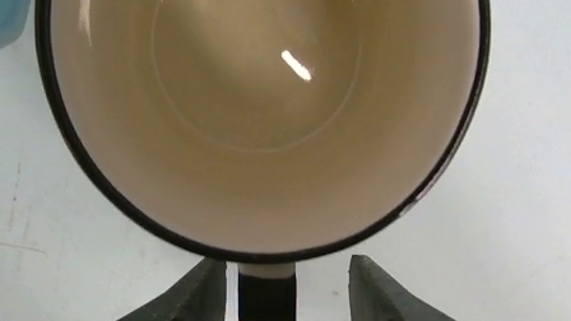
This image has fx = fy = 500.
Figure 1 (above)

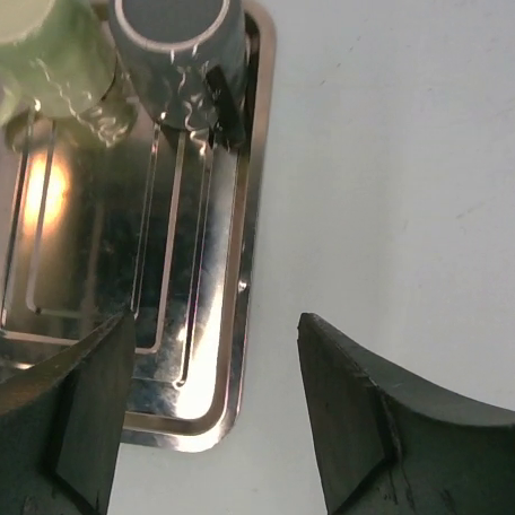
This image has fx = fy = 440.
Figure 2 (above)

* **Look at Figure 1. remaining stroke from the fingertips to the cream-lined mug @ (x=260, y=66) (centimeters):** 6.3
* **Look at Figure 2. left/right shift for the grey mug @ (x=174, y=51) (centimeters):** 2.5 to the left
